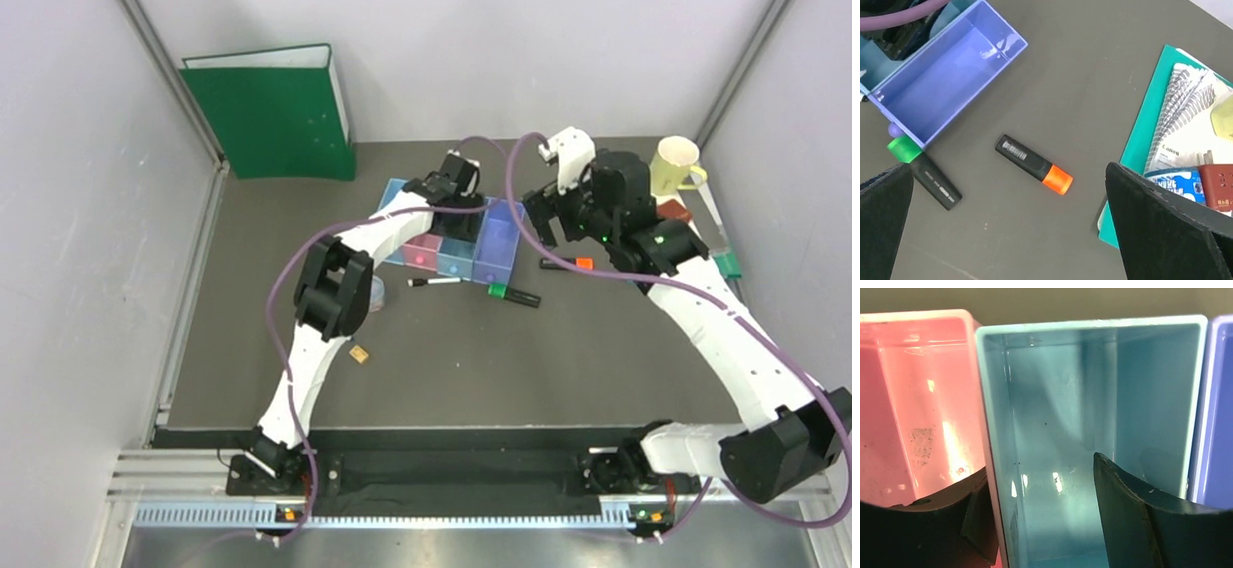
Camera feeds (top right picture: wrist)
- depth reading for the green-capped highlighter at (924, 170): 37.2 centimetres
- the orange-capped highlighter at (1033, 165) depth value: 41.0 centimetres
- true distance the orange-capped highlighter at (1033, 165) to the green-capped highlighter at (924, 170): 13.2 centimetres
